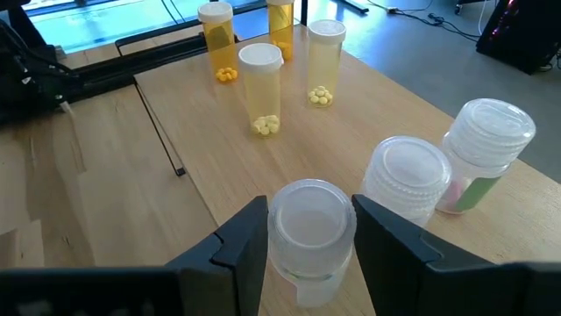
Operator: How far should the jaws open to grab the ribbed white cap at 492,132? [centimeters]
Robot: 3.2 centimeters.
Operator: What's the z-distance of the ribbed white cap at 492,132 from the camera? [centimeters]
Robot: 13.3 centimeters.
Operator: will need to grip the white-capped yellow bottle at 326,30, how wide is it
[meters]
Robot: 0.022 meters.
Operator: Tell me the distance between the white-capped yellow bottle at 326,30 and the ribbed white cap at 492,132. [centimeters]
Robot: 11.8 centimeters.
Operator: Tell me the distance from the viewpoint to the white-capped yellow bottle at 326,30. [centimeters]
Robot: 19.2 centimeters.
